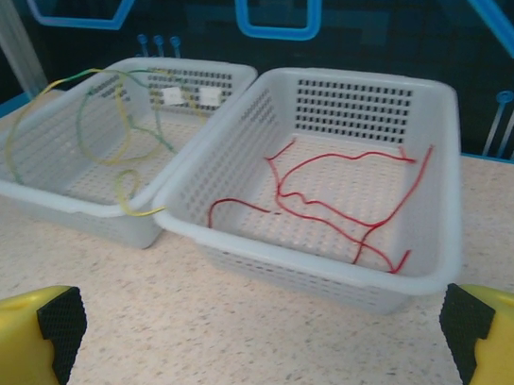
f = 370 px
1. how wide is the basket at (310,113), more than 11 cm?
yep
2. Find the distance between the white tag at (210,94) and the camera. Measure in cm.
Maybe 62.1 cm.
